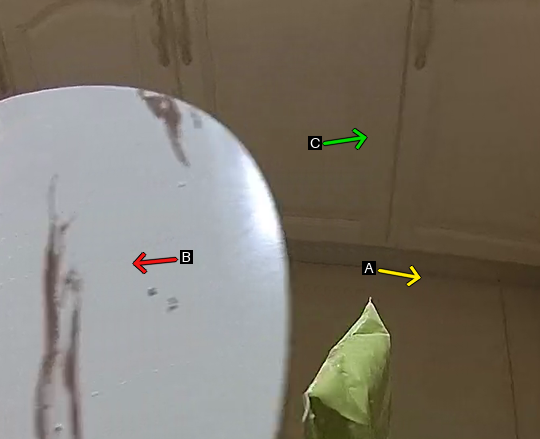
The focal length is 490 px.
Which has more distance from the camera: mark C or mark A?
mark A
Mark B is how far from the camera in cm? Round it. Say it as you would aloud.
twenty-four centimetres
